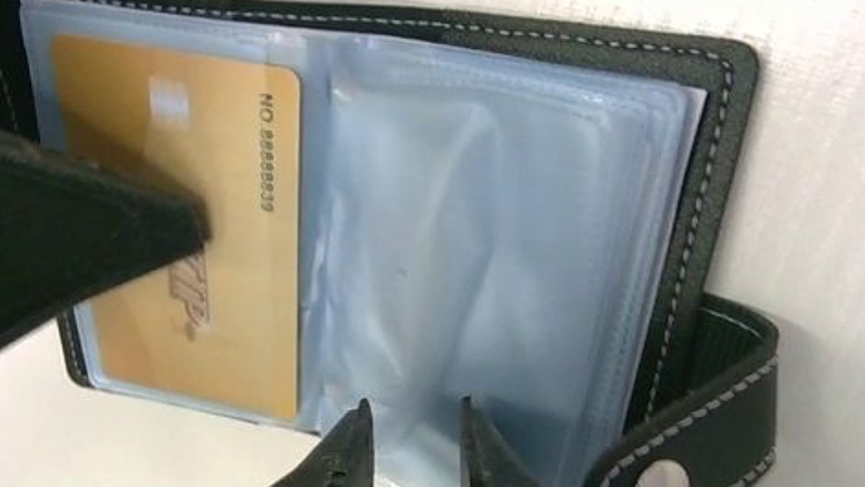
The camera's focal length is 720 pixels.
The tan-gold credit card seen at (202, 125) would end up on which side, left or right, if the picture were turned through 180°? -> Right.
Would a gripper starting at the right edge of the image have more or less risk of hitting the tan-gold credit card seen at (202, 125) than one at the left edge? -> Less.
Which side edge of the frame is the card holder seen at (717, 67) farthest from: left or right? -> Left.
